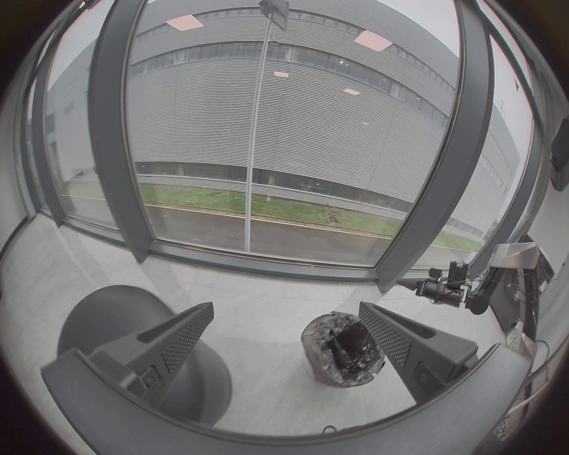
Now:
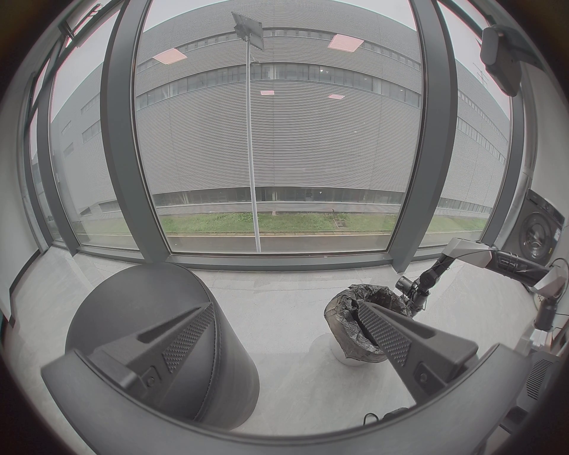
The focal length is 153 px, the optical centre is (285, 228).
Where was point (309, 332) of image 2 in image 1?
[284, 343]
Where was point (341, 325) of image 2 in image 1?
[315, 354]
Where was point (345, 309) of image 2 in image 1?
[321, 339]
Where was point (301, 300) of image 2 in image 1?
[281, 309]
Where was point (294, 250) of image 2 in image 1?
[281, 255]
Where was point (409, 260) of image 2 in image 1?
[395, 281]
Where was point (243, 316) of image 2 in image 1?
[221, 318]
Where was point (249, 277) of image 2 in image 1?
[231, 277]
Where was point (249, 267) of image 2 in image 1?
[233, 267]
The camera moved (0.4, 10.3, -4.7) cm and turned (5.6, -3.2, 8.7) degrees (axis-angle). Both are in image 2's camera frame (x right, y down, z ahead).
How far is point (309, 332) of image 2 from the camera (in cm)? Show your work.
Same point in image 1: (284, 343)
Lens distortion: too large to triangulate
Depth by eye ≈ 53.5 cm
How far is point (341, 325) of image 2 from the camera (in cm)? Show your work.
Same point in image 1: (315, 354)
Lens distortion: too large to triangulate
Depth by eye ≈ 34.6 cm
